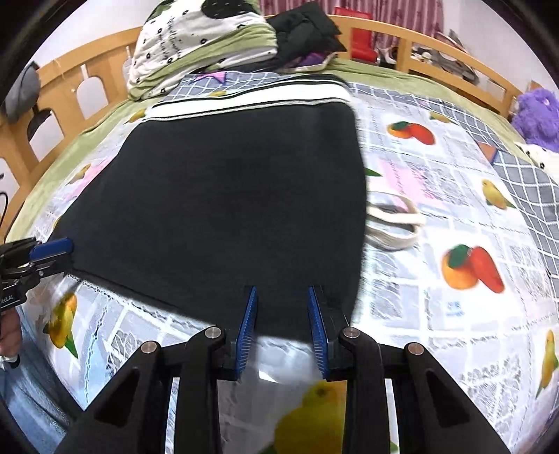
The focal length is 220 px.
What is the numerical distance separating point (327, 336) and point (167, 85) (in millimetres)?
831

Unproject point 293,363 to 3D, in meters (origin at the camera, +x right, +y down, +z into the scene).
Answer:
(0.006, 0.071, 0.107)

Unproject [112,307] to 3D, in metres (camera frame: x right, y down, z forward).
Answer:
(-0.135, 0.055, 0.124)

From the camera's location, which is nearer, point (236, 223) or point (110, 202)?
point (236, 223)

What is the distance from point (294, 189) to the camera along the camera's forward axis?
142 mm

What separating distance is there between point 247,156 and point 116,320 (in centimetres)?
16.7

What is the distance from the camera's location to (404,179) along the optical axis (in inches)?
7.88

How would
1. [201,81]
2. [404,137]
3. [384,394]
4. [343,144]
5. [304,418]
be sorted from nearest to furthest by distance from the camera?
[384,394] → [304,418] → [343,144] → [404,137] → [201,81]

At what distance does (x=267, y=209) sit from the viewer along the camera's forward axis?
0.457ft

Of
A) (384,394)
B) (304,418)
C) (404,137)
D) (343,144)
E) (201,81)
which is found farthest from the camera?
(201,81)

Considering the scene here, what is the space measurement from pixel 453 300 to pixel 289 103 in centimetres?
22.3

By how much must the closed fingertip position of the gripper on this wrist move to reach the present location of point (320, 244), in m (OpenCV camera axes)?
(0.020, -0.033, -0.004)

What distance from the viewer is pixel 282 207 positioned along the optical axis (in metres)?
0.14

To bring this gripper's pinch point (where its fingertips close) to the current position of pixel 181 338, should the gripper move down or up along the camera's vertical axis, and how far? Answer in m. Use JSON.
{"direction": "down", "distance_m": 0.027}

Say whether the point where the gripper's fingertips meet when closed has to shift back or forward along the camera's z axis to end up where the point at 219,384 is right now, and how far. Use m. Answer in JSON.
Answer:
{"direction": "back", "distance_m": 0.031}

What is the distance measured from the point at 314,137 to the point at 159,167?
14.6 centimetres

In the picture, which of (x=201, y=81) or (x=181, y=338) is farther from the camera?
(x=201, y=81)

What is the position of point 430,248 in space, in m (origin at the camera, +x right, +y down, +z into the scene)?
(0.120, 0.008, 0.147)

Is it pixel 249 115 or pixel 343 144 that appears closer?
pixel 343 144

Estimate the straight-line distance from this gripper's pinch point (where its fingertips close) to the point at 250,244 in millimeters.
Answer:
39

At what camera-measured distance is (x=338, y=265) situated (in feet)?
0.39

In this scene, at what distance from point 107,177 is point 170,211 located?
5.37 inches

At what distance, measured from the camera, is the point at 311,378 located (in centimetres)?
10.1

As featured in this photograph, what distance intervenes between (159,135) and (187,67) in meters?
0.53

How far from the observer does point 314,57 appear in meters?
0.50

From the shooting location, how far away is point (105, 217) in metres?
0.16

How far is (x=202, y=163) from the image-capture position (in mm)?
168
